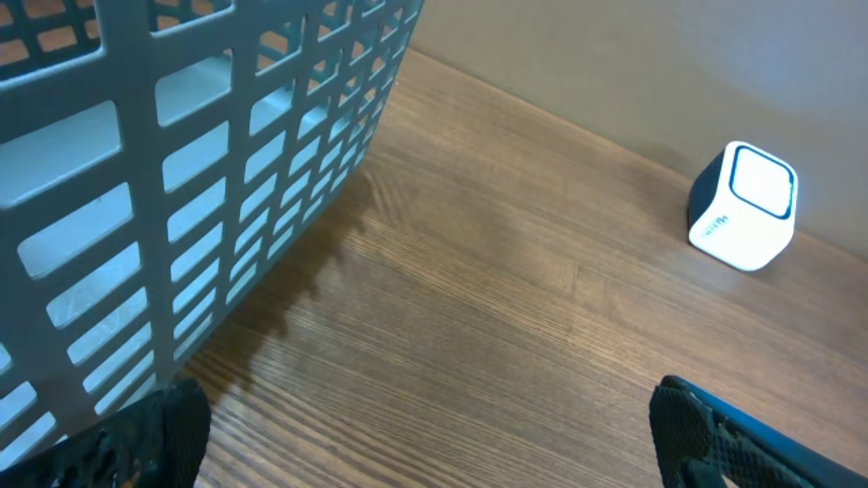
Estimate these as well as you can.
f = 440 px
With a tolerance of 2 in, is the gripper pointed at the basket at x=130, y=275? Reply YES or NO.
NO
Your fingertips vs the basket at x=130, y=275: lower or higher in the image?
lower
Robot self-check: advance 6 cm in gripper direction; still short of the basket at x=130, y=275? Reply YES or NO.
NO
